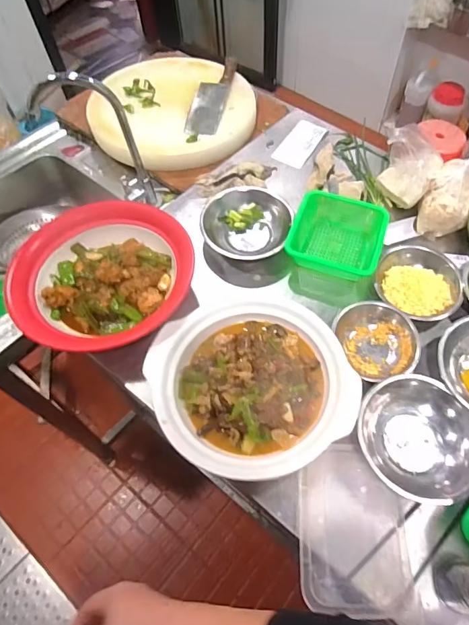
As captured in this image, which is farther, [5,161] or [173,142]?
[5,161]

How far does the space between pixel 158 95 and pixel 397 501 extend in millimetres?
1090

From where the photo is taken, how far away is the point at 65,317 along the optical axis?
770mm

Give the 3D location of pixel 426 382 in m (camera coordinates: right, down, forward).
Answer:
(0.300, 0.109, 0.627)

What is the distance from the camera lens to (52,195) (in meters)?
1.230

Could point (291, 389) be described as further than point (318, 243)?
No

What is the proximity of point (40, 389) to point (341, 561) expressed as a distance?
1.200 metres

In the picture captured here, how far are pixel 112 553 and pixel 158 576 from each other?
15.8 cm

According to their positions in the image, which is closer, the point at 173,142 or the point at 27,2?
the point at 173,142

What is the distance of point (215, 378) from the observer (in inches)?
26.30

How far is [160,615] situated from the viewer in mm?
412

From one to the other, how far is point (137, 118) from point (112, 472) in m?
1.096

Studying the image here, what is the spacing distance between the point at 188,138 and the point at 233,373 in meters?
0.650

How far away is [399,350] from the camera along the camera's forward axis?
0.710m

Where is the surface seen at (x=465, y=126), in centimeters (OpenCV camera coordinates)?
(122.8, -98.8, 209.2)

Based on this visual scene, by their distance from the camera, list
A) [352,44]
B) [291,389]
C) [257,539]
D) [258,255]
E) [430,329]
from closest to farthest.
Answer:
[291,389], [430,329], [258,255], [257,539], [352,44]

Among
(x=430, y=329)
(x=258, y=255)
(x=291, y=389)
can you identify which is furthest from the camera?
(x=258, y=255)

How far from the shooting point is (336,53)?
231.5 cm

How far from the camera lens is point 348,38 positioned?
7.268ft

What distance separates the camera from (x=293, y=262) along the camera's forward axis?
827 millimetres

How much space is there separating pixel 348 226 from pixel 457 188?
0.735 ft

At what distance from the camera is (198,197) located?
94.4cm

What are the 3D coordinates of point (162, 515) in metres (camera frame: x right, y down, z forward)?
(-0.220, 0.641, 1.384)
